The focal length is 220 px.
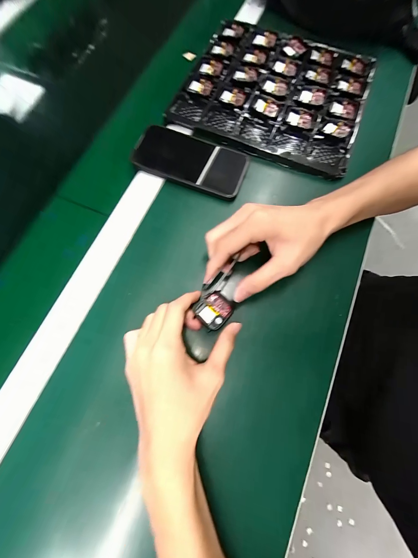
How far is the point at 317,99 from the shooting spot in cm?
35.4

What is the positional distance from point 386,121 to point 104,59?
0.805 m

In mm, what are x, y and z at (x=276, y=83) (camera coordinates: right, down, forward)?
(111, -322, 369)

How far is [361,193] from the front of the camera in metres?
0.259

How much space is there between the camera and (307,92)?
1.178ft

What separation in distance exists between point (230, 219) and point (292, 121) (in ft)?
0.761

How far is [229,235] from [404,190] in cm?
23.2

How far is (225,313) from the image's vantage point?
270 millimetres

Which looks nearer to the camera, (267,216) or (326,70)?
(267,216)

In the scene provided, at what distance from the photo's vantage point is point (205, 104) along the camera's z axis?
1.191 ft

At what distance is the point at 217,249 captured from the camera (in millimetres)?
245

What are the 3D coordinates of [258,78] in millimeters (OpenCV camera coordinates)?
(82, -331, 370)

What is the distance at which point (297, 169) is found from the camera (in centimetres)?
33.2

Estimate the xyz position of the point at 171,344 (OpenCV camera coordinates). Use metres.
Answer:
(-0.035, 0.060, 0.206)

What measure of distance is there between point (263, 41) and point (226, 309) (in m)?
0.481

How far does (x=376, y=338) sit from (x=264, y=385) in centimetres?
20.2

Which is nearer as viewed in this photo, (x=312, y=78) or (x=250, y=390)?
(x=250, y=390)

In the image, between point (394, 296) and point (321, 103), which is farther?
point (394, 296)

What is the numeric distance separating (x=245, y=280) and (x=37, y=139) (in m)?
1.108

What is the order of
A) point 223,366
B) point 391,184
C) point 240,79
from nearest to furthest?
point 223,366 → point 391,184 → point 240,79

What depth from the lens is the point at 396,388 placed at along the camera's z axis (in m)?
0.331

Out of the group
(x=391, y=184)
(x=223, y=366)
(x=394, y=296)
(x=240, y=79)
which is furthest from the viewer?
(x=394, y=296)

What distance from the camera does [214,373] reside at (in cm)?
22.0
